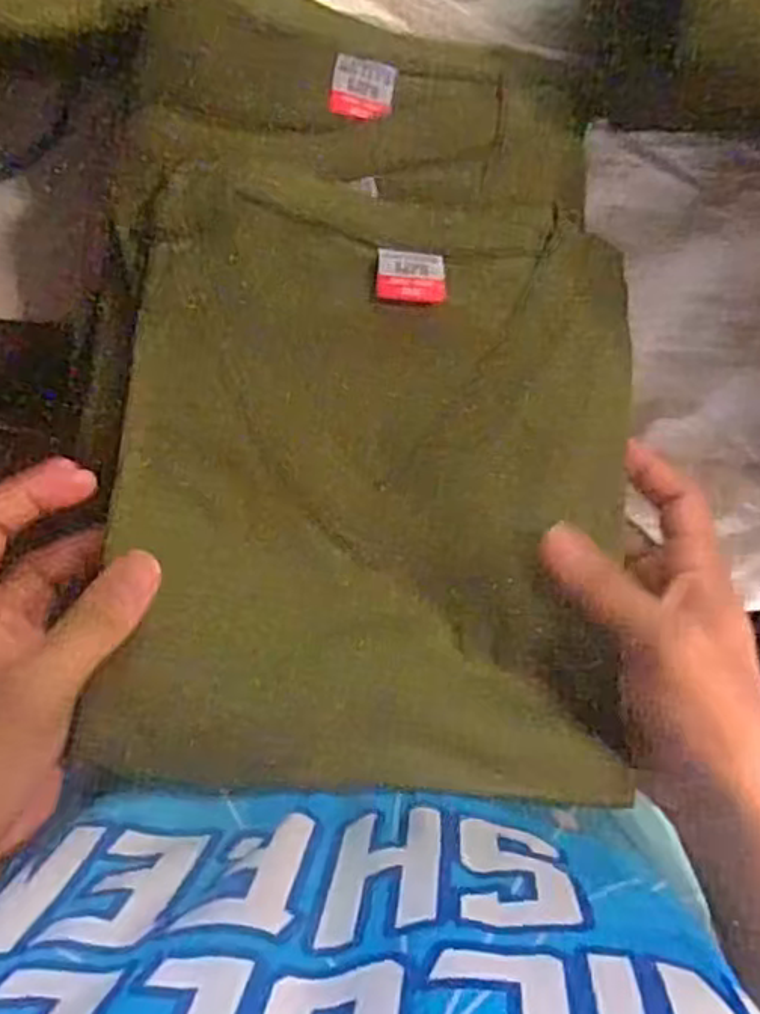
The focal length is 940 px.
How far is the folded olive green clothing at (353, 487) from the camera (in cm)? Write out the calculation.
Edges: (337, 186), (337, 789)
Real span ~ 26.4 cm
Apparent span = 789 - 186 = 603 px
Distance = focal length * real span / apparent span = 940 * 26.4 / 603 = 41.2 cm
